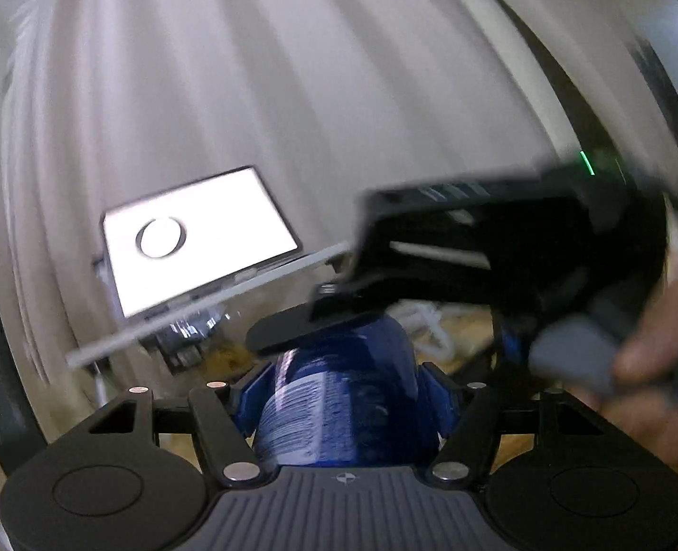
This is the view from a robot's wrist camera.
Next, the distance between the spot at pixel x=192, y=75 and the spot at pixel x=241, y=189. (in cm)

roughly 50.9 centimetres

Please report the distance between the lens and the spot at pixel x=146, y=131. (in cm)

roughly 70.2 centimetres

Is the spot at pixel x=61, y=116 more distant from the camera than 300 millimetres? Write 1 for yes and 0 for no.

1

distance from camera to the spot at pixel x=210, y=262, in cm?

roughly 40.4 centimetres

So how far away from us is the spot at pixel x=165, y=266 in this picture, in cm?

roughly 38.8 centimetres

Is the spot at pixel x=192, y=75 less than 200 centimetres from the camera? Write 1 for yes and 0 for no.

1

